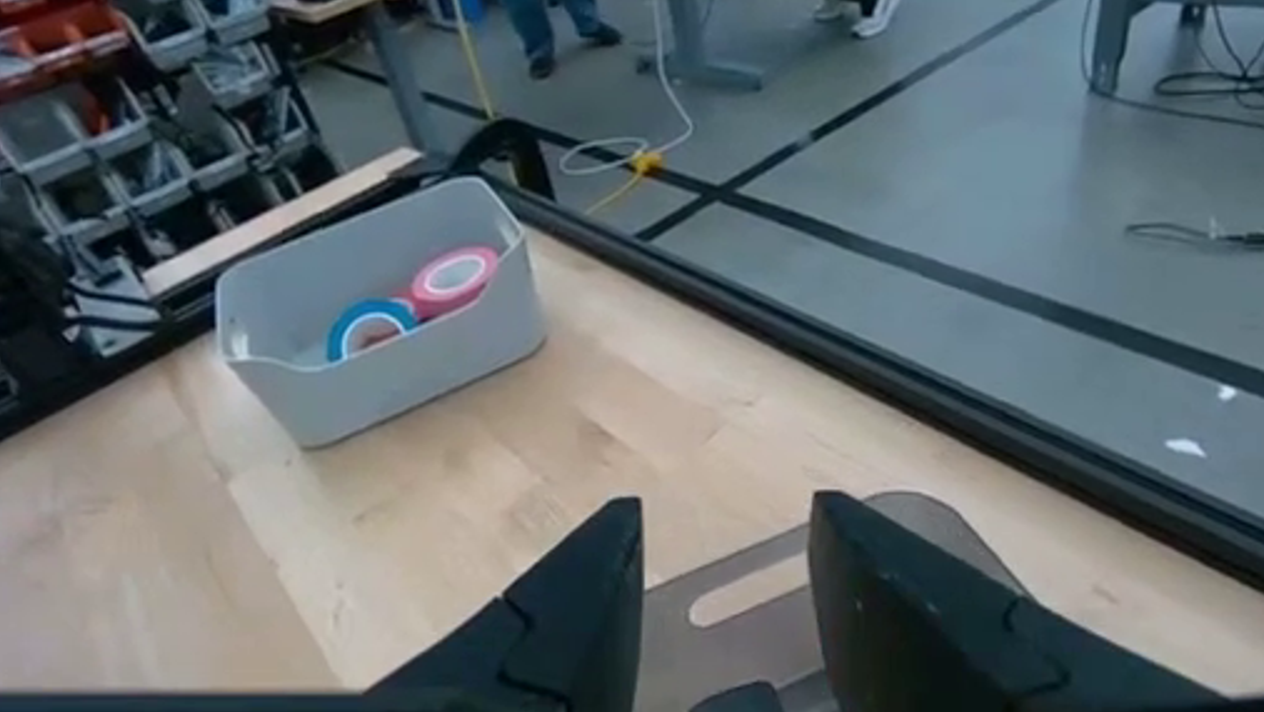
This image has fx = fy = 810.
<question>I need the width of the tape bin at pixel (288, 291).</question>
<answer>About 18.2 cm.</answer>
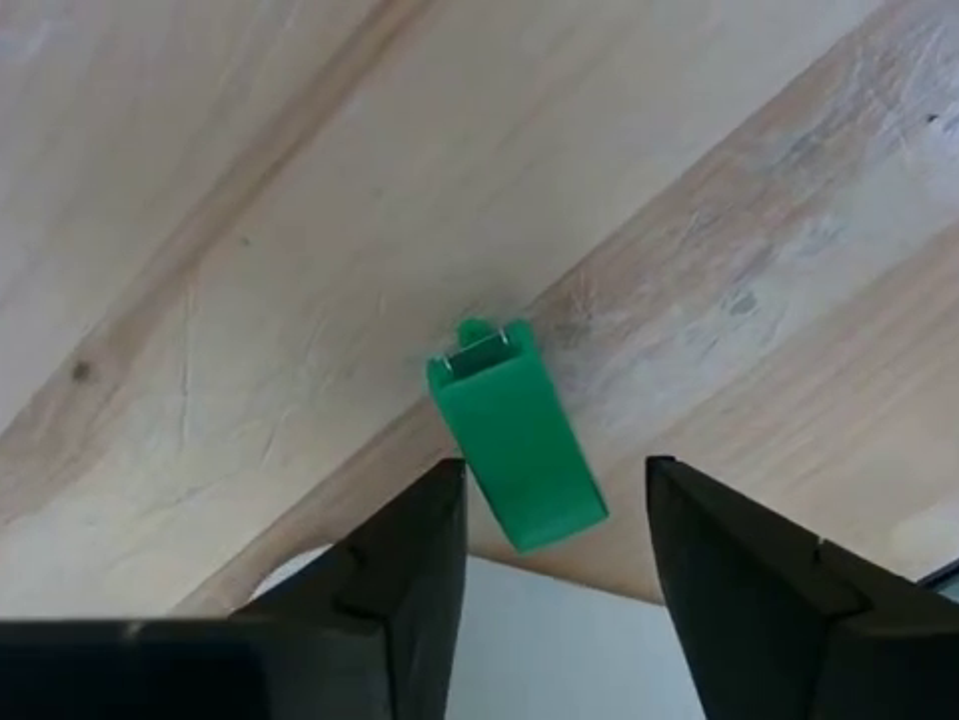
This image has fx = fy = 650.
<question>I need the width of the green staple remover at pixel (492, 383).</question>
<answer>About 1.7 cm.</answer>
